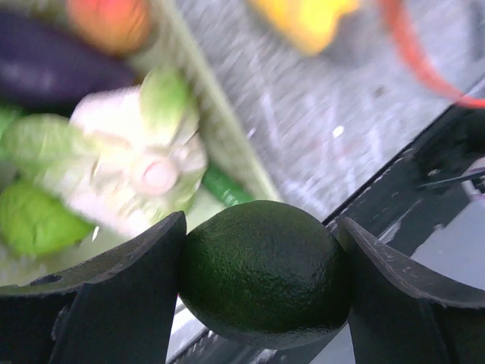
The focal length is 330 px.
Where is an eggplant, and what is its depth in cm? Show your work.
Location: (28, 64)
Endpoints: (27, 109), (53, 27)
Size in the image = √((53 − 27)² + (109 − 27)²) = 86 px
Actual size ≈ 6.3 cm
Distance = focal length × actual size / size in the image = 330 × 6.3 / 86 = 24.2 cm
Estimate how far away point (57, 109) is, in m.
0.25
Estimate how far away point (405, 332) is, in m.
0.07
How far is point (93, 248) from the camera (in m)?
0.31
